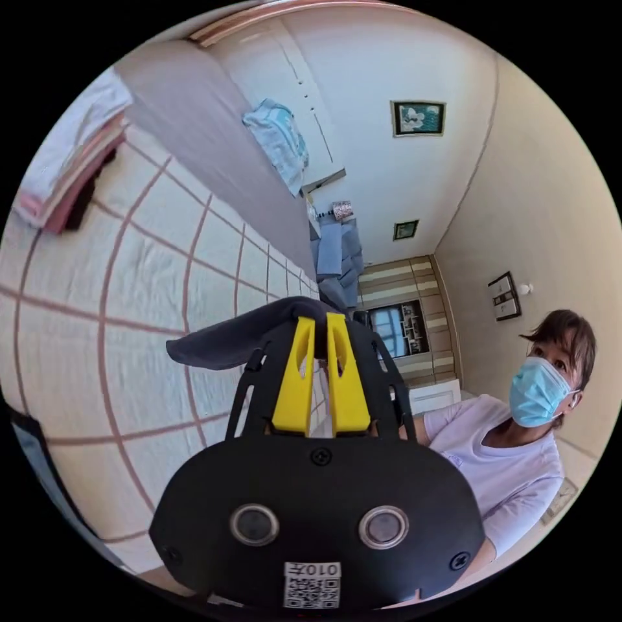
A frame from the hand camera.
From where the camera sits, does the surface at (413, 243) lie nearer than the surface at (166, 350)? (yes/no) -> no
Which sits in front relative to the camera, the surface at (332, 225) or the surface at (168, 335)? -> the surface at (168, 335)
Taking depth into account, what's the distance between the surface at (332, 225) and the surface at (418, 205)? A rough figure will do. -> 118 cm
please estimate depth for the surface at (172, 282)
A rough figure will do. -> 26 cm
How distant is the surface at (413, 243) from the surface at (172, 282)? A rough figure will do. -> 338 cm
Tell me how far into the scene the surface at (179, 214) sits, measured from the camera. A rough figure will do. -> 28 cm
